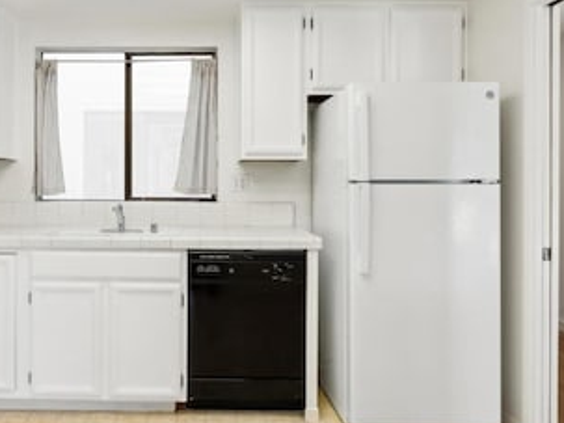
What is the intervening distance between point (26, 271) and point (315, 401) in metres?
1.67

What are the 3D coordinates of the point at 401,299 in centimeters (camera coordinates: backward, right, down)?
(-276, 55, 42)

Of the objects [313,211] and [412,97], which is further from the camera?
[313,211]

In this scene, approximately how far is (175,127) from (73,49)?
2.86 feet

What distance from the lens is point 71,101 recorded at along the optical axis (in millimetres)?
3387

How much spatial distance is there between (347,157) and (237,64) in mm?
1200

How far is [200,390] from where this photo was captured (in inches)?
112

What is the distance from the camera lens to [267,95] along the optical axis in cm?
316

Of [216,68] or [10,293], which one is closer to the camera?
[10,293]

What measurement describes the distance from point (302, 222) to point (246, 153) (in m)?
0.67

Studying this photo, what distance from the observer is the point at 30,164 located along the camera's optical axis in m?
3.29

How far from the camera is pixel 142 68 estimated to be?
3440 millimetres

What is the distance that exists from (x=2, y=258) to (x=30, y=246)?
0.17 m

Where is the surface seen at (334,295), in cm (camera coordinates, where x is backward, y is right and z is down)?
(-298, 25, 44)

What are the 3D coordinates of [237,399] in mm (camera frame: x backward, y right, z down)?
(-2872, -259, 988)

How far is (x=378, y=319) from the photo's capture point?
109 inches

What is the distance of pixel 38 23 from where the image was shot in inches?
128

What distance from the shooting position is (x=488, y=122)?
9.11ft

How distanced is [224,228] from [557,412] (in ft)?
6.50

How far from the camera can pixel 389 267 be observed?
108 inches
